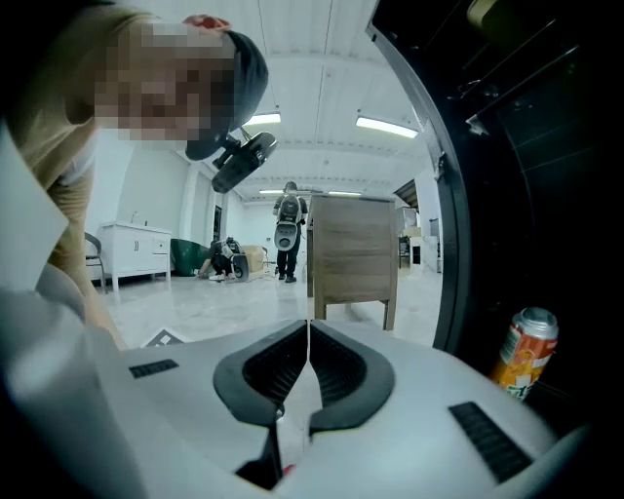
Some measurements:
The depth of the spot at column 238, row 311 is three feet.
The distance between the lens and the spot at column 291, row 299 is four feet.
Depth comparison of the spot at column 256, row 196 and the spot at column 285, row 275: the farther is the spot at column 256, row 196.
